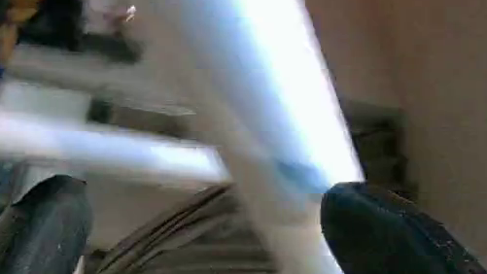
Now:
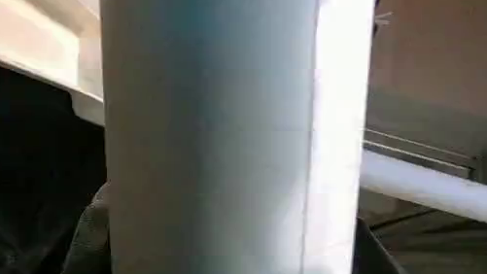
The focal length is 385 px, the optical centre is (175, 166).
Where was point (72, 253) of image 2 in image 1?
on the gripper
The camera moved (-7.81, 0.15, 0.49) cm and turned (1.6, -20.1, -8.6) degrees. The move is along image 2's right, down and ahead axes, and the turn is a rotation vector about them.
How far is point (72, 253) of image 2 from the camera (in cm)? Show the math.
Same point in image 1: it moves with the camera, so can't triangulate
Estimated depth ≈ 7.1 cm
